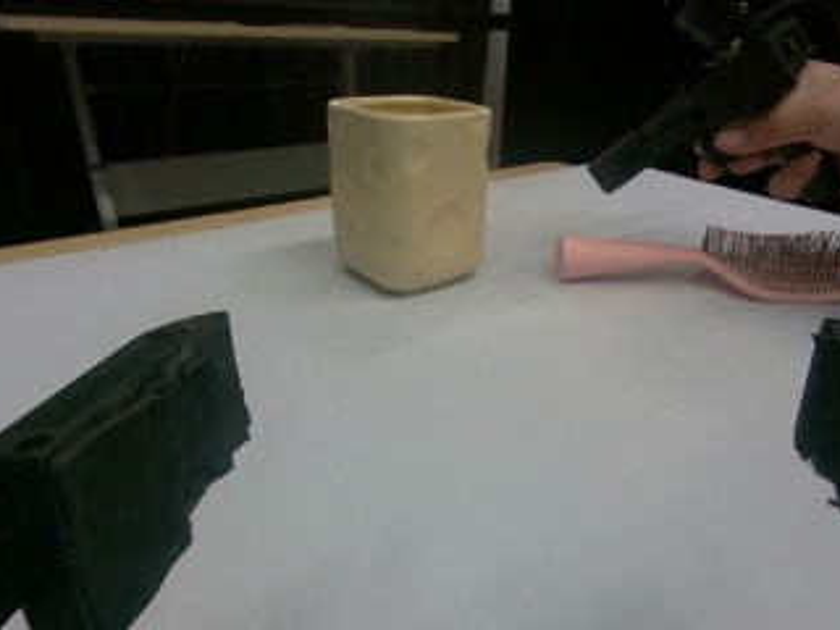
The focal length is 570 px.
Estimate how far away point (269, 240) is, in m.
0.441
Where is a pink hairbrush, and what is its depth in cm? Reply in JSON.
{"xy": [783, 269], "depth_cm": 40.1}
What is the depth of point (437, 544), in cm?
19.5
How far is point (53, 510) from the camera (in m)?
0.055
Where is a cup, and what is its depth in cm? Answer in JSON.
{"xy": [408, 140], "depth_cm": 31.4}
